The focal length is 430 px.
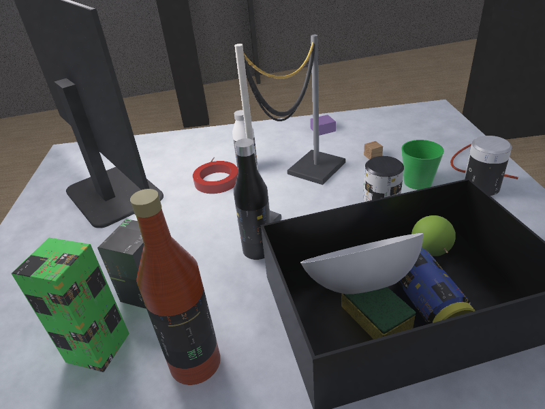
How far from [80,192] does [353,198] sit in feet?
2.10

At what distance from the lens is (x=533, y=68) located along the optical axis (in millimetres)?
2056

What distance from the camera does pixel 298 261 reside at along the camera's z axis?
0.76 metres

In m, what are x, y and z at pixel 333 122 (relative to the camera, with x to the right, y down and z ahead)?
(0.168, -0.226, 1.182)

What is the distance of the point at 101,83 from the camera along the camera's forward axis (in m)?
0.71

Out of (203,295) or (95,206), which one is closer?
(203,295)

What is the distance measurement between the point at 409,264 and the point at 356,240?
0.19 metres

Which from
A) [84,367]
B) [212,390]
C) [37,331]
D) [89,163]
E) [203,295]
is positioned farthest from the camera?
[89,163]

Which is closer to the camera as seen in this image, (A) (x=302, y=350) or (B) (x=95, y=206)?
(A) (x=302, y=350)

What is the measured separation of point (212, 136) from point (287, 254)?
598 millimetres

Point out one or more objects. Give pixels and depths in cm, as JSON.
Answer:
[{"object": "block", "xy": [372, 150], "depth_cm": 104.5}, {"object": "box", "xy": [73, 302], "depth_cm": 55.9}, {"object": "cup", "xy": [418, 168], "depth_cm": 90.7}, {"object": "sponge", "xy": [379, 312], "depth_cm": 63.6}]

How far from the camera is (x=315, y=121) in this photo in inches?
38.17

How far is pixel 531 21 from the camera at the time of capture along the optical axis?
1.92 metres

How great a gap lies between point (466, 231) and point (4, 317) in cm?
83.4

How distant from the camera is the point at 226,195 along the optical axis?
38.84 inches

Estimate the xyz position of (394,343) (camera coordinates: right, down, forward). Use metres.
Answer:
(0.146, 0.168, 0.518)

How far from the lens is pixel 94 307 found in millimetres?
601

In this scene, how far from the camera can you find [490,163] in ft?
2.81
